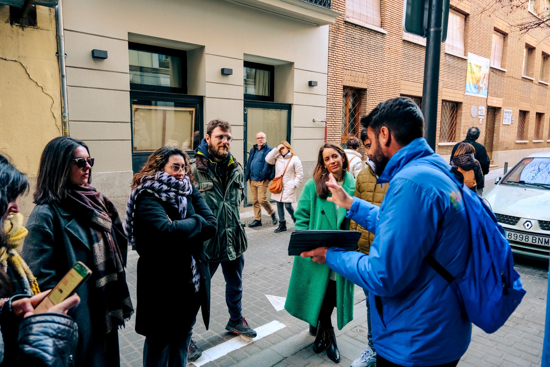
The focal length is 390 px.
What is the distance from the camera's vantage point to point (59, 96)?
6.49 metres

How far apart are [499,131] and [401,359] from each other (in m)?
21.5

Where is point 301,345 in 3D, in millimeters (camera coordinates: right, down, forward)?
(245, 1478, 3520)

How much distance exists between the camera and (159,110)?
8.16 m

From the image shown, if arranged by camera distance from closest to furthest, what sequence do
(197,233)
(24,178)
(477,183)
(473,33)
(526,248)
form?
(24,178)
(197,233)
(526,248)
(477,183)
(473,33)

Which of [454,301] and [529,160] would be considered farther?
[529,160]

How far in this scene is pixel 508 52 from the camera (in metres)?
19.5

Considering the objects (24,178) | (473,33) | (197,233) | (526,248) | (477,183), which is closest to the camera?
(24,178)

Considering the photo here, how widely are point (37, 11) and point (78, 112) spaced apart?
1.64 metres

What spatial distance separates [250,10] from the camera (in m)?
9.00

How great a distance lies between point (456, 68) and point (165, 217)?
1652 cm

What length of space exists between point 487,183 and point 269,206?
35.2 feet

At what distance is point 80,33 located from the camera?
662 cm

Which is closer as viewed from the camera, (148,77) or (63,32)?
(63,32)

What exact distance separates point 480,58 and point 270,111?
12.2 metres

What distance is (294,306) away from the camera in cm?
341

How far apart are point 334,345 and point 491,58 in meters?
19.8

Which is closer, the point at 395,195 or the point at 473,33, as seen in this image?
the point at 395,195

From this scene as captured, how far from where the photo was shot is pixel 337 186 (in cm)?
233

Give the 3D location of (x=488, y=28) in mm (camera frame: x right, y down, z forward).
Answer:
(9684, -7012, 17438)

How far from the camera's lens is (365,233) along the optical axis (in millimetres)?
3480

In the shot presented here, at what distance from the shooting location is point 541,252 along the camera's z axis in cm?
570

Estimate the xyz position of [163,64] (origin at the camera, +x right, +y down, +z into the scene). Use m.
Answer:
(-2.47, -2.63, 8.54)
